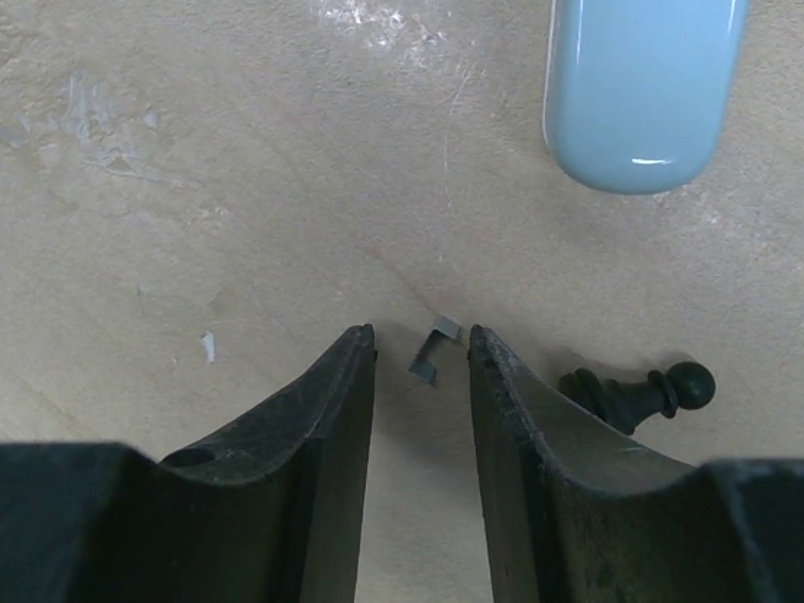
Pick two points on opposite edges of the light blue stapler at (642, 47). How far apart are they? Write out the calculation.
Actual span ~ 2.8 cm
Edge pixels: (549, 39), (736, 55)
Span in the image = sqrt((736 - 549)**2 + (55 - 39)**2) = 188 px
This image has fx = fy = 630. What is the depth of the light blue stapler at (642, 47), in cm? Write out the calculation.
Distance from the camera = focal length * actual span / span in the image = 630 * 2.8 / 188 = 9.4 cm
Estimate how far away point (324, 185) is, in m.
0.150
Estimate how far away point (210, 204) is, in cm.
15.5
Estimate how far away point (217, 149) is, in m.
0.152
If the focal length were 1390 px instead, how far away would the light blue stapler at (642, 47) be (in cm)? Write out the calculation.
Distance from the camera = focal length * actual span / span in the image = 1390 * 2.8 / 188 = 20.7 cm
